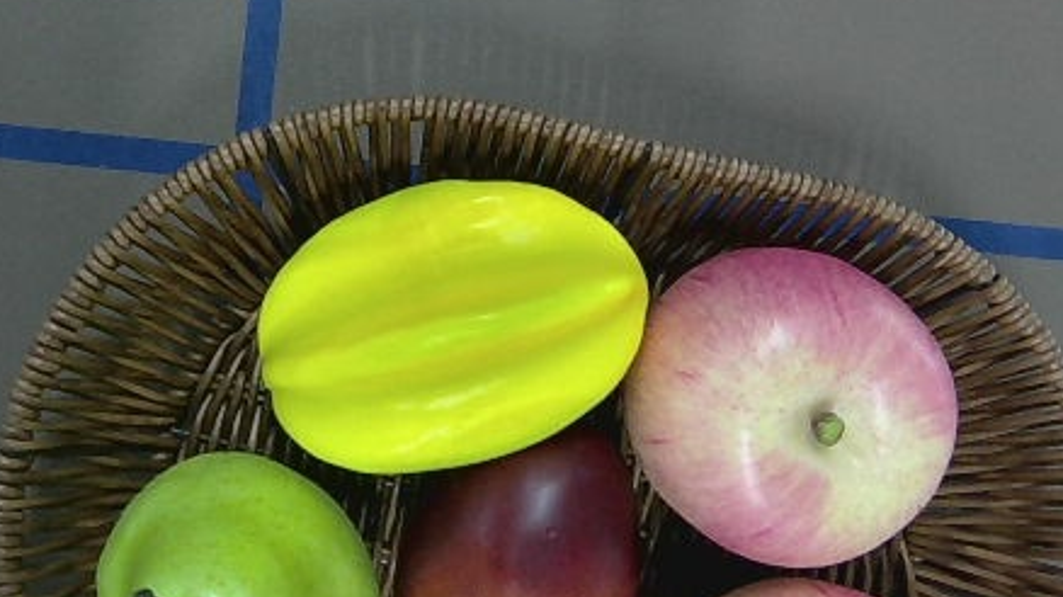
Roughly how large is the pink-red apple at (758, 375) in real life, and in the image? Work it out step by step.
Physical size ≈ 8.3 cm
Edge pixels: (669, 286), (906, 523)
Size in the image = √((906 − 669)² + (523 − 286)²) = 335 px
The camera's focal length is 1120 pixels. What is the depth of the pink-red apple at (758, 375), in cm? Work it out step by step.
Depth = focal length × physical size / size in the image = 1120 × 8.3 / 335 = 27.7 cm
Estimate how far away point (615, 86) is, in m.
0.345
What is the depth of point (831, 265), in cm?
29.3
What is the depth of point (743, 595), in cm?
29.9
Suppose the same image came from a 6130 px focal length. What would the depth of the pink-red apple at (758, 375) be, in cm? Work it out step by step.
Depth = focal length × physical size / size in the image = 6130 × 8.3 / 335 = 151.9 cm
